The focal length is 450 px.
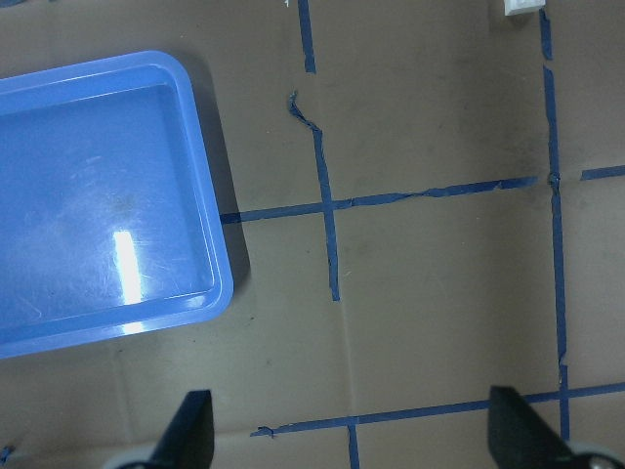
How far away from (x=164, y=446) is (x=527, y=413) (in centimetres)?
9.7

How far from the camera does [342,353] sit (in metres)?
0.49

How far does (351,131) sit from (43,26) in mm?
322

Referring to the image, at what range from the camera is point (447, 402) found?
1.635 feet

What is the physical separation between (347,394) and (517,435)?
1.284 ft

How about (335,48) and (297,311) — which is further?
(297,311)

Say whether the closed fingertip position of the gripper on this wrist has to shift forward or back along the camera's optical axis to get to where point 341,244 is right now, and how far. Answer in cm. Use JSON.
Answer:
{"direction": "forward", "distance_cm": 31.4}

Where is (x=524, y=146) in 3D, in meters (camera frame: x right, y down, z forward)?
(0.212, -0.088, 0.462)

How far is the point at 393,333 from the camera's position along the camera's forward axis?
487 mm

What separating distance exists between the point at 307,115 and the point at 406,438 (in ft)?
1.21

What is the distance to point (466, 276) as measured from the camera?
0.48 metres

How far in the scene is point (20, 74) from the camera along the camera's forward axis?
450 millimetres

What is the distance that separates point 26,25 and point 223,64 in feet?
0.65

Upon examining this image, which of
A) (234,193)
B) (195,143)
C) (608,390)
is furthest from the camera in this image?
(608,390)

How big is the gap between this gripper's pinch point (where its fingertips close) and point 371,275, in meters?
0.32

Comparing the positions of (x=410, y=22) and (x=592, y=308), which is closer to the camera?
(x=410, y=22)

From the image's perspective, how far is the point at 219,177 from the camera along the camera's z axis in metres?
0.46

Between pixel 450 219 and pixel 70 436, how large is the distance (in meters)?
0.48

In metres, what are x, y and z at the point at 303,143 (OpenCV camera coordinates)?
(-0.016, -0.090, 0.459)

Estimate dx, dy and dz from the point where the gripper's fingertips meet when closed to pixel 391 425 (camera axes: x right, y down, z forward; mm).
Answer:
(70, 156, 342)

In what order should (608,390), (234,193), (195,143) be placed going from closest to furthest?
1. (195,143)
2. (234,193)
3. (608,390)

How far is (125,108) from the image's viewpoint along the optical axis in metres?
0.45

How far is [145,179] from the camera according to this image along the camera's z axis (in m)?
0.46

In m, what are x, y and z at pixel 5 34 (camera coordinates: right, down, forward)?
(-0.311, -0.196, 0.444)

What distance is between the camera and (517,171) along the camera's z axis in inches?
18.33

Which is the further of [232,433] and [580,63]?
[232,433]

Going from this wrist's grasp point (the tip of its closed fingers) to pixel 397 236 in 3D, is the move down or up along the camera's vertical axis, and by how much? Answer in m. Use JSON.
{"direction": "up", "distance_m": 0.054}
